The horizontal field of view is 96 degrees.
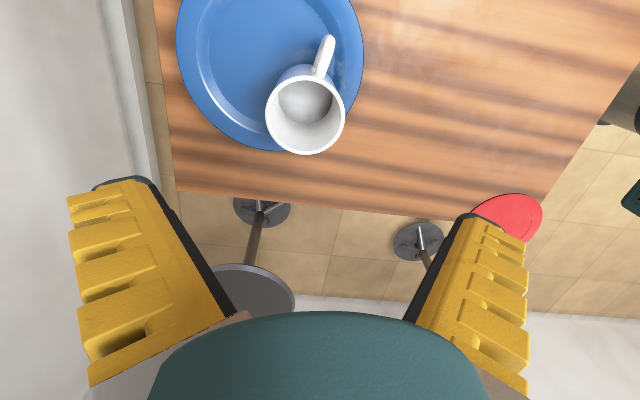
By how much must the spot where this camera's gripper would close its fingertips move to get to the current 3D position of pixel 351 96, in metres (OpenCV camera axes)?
(0.044, -0.143, 0.250)

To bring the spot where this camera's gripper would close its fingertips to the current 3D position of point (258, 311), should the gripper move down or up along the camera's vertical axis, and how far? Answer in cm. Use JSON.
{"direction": "down", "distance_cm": 39.3}

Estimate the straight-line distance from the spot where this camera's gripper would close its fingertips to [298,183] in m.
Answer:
0.336

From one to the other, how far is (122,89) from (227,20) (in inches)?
44.50

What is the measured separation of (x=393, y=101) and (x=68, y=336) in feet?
4.465

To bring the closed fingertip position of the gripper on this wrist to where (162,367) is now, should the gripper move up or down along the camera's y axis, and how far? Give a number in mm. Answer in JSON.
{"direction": "down", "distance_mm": 17}

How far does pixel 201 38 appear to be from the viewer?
0.330 m

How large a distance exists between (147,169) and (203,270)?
1.535 m

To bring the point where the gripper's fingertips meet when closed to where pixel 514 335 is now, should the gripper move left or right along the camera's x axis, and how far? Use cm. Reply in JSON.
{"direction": "right", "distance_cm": 4.9}

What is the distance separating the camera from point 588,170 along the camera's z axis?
1.570 meters

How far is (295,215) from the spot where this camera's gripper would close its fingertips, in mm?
1548

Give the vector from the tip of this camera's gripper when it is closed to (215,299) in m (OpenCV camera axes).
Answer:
(-0.020, 0.012, -0.052)

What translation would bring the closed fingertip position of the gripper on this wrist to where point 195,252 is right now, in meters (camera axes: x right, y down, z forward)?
(-0.029, 0.003, -0.041)

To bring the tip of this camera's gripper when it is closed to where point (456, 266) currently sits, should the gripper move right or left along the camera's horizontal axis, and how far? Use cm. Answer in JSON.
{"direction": "right", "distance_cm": 4.4}

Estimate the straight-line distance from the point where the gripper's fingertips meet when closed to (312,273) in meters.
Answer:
1.870

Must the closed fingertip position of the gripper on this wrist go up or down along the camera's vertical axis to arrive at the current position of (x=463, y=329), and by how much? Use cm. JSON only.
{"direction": "down", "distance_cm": 1.9}

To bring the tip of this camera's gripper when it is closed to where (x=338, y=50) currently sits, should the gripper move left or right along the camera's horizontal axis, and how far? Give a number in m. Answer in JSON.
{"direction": "right", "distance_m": 0.026}

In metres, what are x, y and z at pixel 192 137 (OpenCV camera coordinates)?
(-0.178, -0.087, 0.403)

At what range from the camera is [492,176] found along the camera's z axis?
18.01 inches

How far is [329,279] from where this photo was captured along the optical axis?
1.964m
